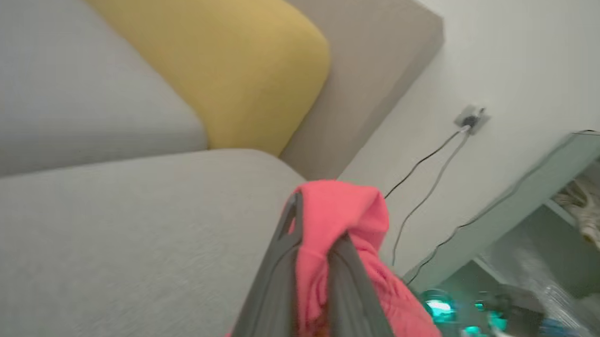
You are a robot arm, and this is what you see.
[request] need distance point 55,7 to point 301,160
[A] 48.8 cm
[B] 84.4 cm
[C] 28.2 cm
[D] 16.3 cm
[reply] B
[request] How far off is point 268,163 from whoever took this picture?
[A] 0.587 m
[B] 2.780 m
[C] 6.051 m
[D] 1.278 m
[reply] A
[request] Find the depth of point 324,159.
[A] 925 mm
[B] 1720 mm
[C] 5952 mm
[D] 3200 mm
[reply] A
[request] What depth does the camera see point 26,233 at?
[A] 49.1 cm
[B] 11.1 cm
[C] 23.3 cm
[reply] C
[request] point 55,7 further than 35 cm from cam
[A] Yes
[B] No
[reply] A
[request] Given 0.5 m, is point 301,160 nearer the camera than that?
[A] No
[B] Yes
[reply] A
